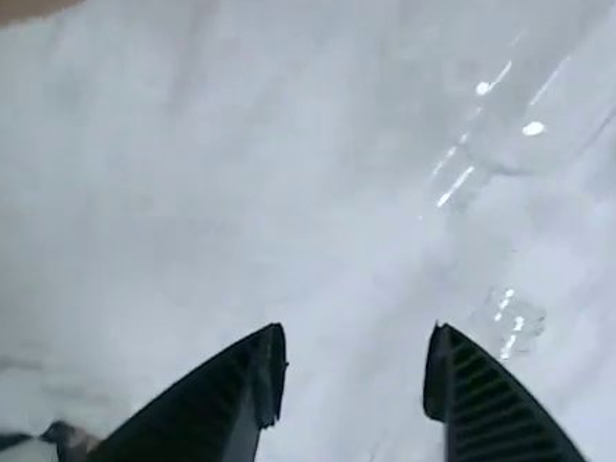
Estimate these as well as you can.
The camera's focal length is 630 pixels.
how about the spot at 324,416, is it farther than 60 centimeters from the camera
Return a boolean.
False
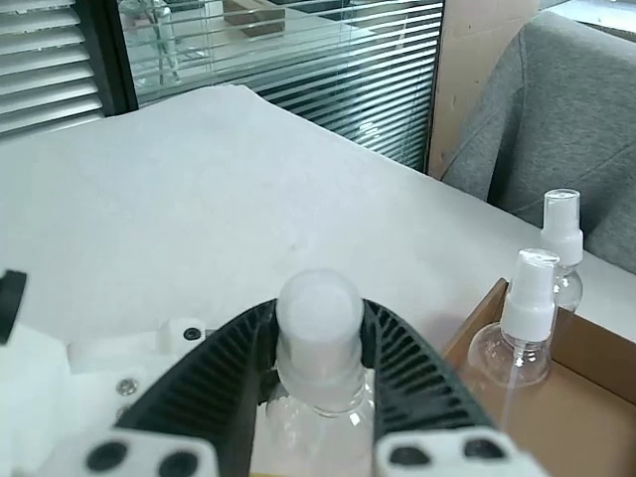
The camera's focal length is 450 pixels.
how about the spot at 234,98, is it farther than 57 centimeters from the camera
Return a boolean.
True
